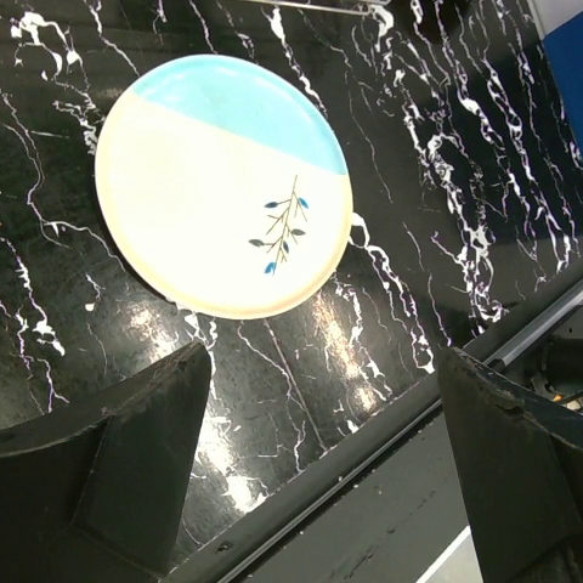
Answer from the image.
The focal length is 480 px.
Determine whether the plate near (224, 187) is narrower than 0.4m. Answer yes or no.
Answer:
yes
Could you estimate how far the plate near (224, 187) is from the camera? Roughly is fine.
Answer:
roughly 15in
